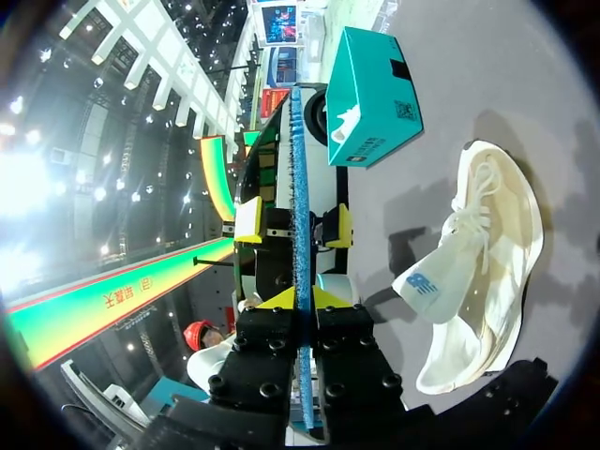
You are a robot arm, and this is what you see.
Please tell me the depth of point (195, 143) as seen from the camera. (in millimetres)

6048 millimetres.

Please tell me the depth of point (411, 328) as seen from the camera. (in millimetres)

343 millimetres.

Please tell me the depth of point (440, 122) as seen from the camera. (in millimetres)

262 millimetres.

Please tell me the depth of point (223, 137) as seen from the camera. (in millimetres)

6223 millimetres.

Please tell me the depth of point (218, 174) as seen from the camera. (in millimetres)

6247 millimetres.

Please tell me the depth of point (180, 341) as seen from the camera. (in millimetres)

4911 millimetres.

